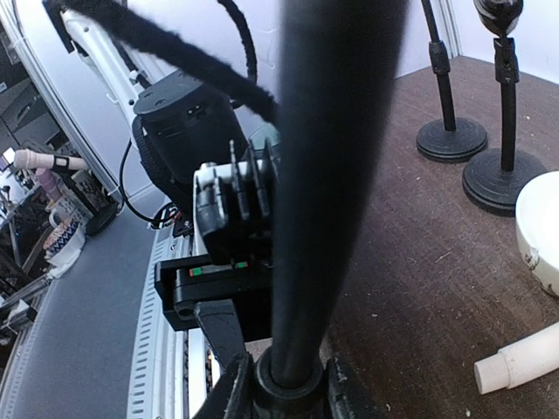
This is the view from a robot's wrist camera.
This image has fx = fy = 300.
Query: If this picture were projected onto a screen, which side would the black microphone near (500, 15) be on for the audience in front: left or right?
Result: Right.
Query: Swinging the camera to the left, is the black microphone lost from view later or earlier than the middle of the current shot?
Result: Earlier.
